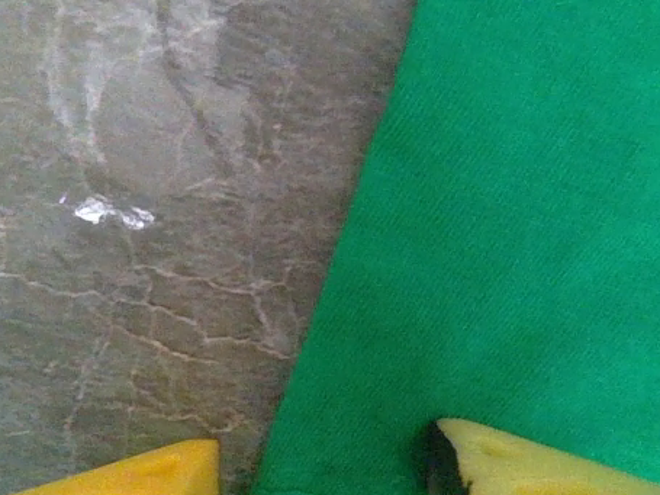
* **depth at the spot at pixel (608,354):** 9 centimeters
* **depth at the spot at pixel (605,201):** 8 centimeters
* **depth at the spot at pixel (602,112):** 8 centimeters
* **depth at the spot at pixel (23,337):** 9 centimeters
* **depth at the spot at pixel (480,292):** 9 centimeters
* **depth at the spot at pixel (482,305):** 9 centimeters
